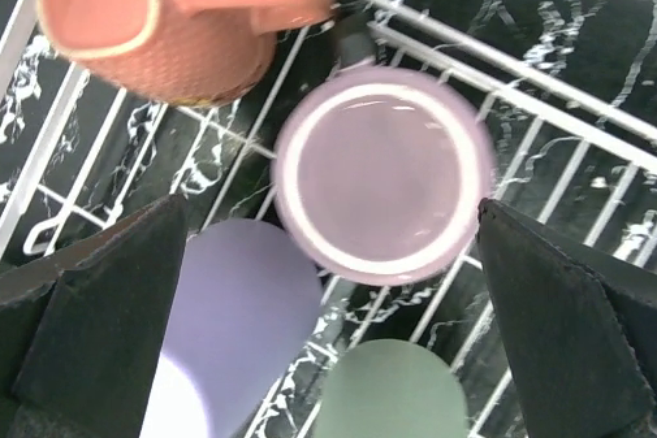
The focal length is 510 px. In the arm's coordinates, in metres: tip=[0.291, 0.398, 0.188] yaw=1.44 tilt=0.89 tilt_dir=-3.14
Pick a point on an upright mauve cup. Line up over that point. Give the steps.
Upright mauve cup: at (384, 176)
Where the gripper would land: (348, 197)
Error right in the picture: about 0.014 m
Error up in the picture: about 0.008 m
Picture right, in the arm's axes = (cos(yaw), sin(yaw)) = (cos(1.44), sin(1.44)) = (0.130, 0.991)
Picture up, in the arm's axes = (-sin(yaw), cos(yaw)) = (-0.991, 0.130)
Move = error right * picture right + error up * picture up = 0.014 * (0.130, 0.991) + 0.008 * (-0.991, 0.130) = (-0.006, 0.015) m
New position = tip + move = (0.291, 0.398) + (-0.006, 0.015) = (0.285, 0.413) m
Length of the move = sqrt((-0.006)^2 + 0.015^2) = 0.016 m
Lined up before moving (within 0.02 m)? 0.016 < 0.02, so yes
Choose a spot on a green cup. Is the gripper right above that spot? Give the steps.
Green cup: at (392, 399)
Where the gripper would land: (348, 197)
Error right in the picture: about 0.013 m
Error up in the picture: about -0.093 m
Picture right, in the arm's axes = (cos(yaw), sin(yaw)) = (cos(1.44), sin(1.44)) = (0.130, 0.991)
Picture up, in the arm's axes = (-sin(yaw), cos(yaw)) = (-0.991, 0.130)
Move = error right * picture right + error up * picture up = 0.013 * (0.130, 0.991) + (-0.093) * (-0.991, 0.130) = (0.094, 0.001) m
New position = tip + move = (0.291, 0.398) + (0.094, 0.001) = (0.385, 0.399) m
Length of the move = sqrt(0.094^2 + 0.001^2) = 0.094 m
Lined up (within 0.02 m)? 0.094 >= 0.02, so no
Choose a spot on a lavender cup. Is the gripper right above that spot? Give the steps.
Lavender cup: at (245, 308)
Where the gripper would land: (348, 197)
Error right in the picture: about -0.048 m
Error up in the picture: about -0.051 m
Picture right, in the arm's axes = (cos(yaw), sin(yaw)) = (cos(1.44), sin(1.44)) = (0.130, 0.991)
Picture up, in the arm's axes = (-sin(yaw), cos(yaw)) = (-0.991, 0.130)
Move = error right * picture right + error up * picture up = -0.048 * (0.130, 0.991) + (-0.051) * (-0.991, 0.130) = (0.044, -0.054) m
New position = tip + move = (0.291, 0.398) + (0.044, -0.054) = (0.335, 0.344) m
Length of the move = sqrt(0.044^2 + (-0.054)^2) = 0.070 m
Lined up (within 0.02 m)? 0.070 >= 0.02, so no
